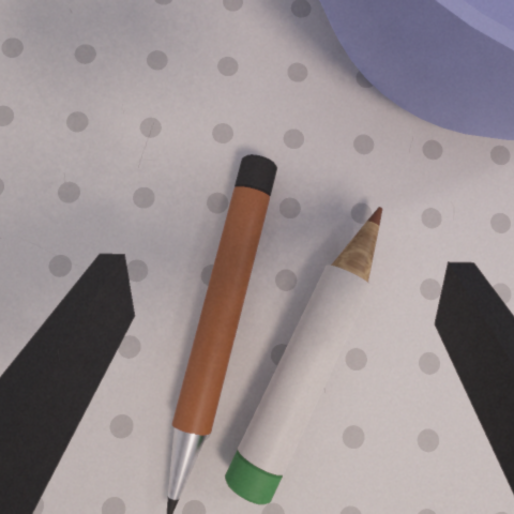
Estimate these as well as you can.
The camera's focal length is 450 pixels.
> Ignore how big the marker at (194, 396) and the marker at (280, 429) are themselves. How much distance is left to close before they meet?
9 millimetres.
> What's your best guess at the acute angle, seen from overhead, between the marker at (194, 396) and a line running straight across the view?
76 deg.
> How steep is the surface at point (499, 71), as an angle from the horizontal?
83 deg.
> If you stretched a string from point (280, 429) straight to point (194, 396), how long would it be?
27 millimetres.
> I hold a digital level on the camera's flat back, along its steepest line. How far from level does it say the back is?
7 deg.
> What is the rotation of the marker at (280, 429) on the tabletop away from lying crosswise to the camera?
63 deg.
